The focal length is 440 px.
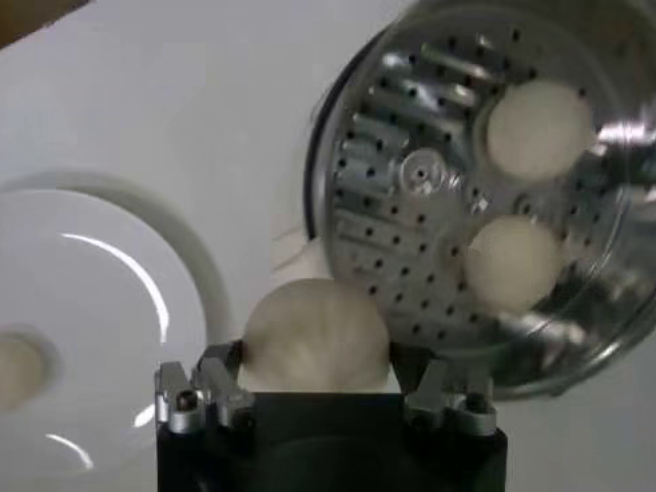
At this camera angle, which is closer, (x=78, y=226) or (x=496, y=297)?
(x=496, y=297)

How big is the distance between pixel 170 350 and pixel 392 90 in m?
0.363

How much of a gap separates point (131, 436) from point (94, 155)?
1.054 ft

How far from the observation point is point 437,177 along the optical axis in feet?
1.222

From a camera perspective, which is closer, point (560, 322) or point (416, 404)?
point (416, 404)

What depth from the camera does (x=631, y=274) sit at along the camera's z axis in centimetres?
37.6

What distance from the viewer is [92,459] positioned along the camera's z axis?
0.491 meters

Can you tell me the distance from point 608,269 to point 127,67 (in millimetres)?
497

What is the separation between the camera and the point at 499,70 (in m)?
0.366

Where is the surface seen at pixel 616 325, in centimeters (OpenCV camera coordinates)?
(22.3, 6.2, 35.5)

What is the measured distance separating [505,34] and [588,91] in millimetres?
89

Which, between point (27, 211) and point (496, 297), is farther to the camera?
point (27, 211)

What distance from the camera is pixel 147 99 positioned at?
44.4 centimetres

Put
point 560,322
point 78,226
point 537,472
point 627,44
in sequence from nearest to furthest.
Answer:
point 627,44 → point 560,322 → point 78,226 → point 537,472

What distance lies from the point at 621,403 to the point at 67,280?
73.1 centimetres

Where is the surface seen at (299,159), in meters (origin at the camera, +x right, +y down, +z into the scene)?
(-0.032, -0.096, 0.488)

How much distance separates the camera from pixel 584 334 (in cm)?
36.6

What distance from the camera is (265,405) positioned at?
6.28 inches

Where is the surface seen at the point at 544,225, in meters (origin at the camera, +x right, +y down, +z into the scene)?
(0.189, -0.018, 0.397)

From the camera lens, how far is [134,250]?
1.508ft

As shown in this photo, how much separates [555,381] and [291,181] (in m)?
0.313

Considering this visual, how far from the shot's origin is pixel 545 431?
0.613 metres

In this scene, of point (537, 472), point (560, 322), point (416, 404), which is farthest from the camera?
point (537, 472)
